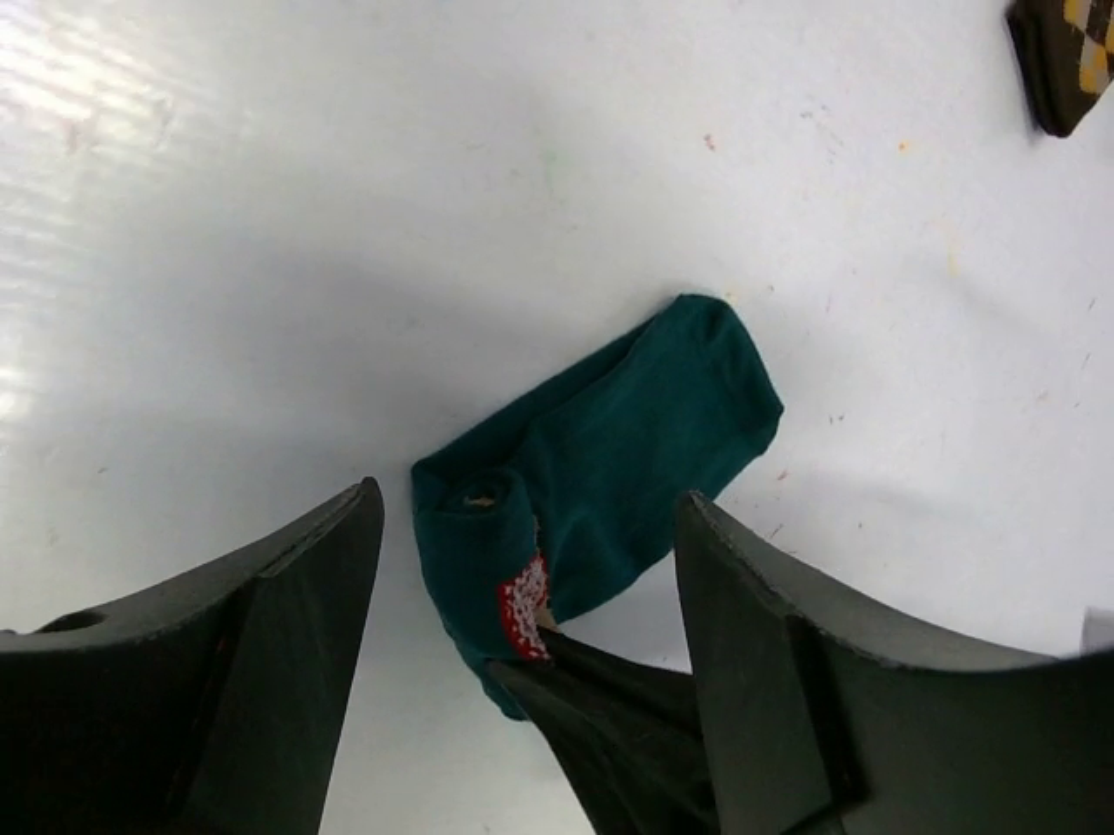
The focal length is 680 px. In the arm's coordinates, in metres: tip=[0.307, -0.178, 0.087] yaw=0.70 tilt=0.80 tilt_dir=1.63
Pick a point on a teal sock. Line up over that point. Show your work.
Teal sock: at (634, 428)
Where the gripper would land: (408, 420)
Error right in the picture ~ 0.084 m
Error up in the picture ~ -0.013 m
Picture right, in the arm's axes = (cos(yaw), sin(yaw)) = (cos(0.70), sin(0.70)) = (0.765, 0.644)
Picture up, in the arm's axes = (-sin(yaw), cos(yaw)) = (-0.644, 0.765)
Move = error right * picture right + error up * picture up = 0.084 * (0.765, 0.644) + (-0.013) * (-0.644, 0.765) = (0.073, 0.044) m
Goal = tip + move = (0.307, -0.178) + (0.073, 0.044) = (0.380, -0.134) m
Length of the move = sqrt(0.073**2 + 0.044**2) = 0.085 m
Lined up before moving (within 0.02 m)? 0.085 >= 0.02, so no
